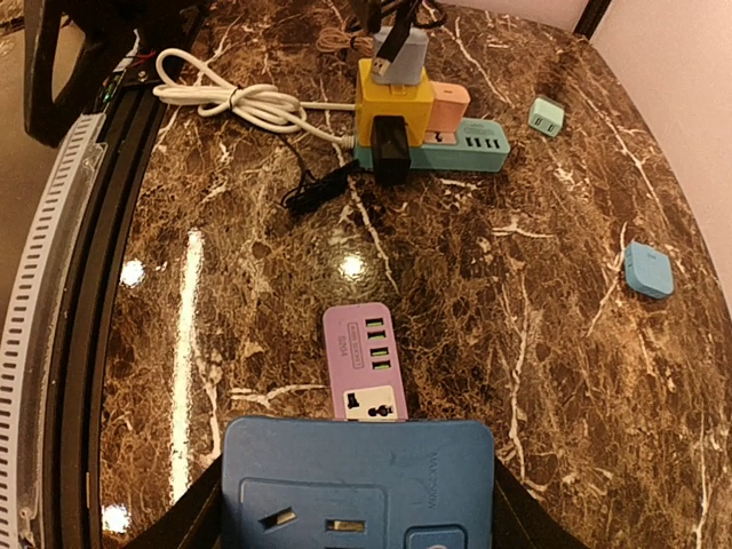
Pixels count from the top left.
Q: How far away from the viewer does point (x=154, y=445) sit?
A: The depth is 0.250 m.
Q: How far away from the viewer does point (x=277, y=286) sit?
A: The depth is 0.314 m.
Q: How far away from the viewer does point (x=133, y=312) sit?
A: The depth is 0.291 m.
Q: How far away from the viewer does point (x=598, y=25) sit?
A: The depth is 0.585 m.
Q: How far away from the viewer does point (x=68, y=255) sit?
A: The depth is 0.302 m.
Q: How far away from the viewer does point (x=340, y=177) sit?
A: The depth is 0.355 m.
